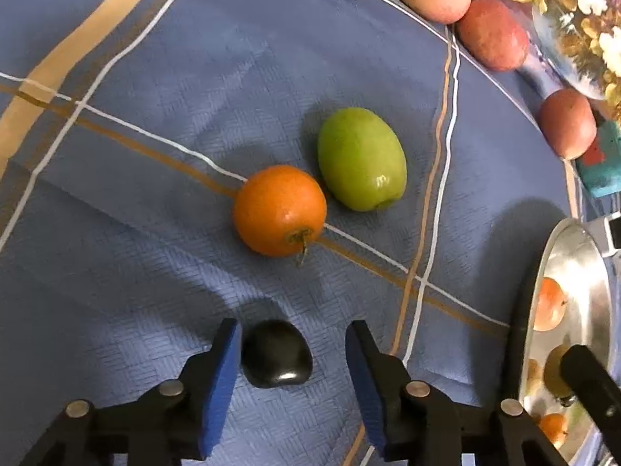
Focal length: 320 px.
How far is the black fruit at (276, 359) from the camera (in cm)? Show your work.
Actual size ≈ 2.6 cm
Edge pixels: (272, 319), (280, 386)
Apparent size = sqrt((280 - 272)^2 + (386 - 319)^2) = 67 px
Distance = focal length * actual size / apparent size = 320 * 2.6 / 67 = 12.4 cm
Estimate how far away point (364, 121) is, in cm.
13.2
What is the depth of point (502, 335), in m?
0.178
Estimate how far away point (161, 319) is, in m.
0.119
